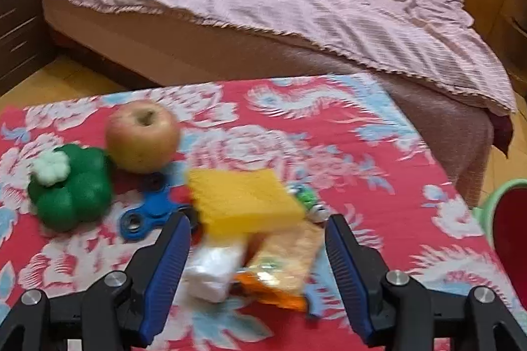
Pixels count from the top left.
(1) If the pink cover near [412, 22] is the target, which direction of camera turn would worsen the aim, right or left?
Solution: left
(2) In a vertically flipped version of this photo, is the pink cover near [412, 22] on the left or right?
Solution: right
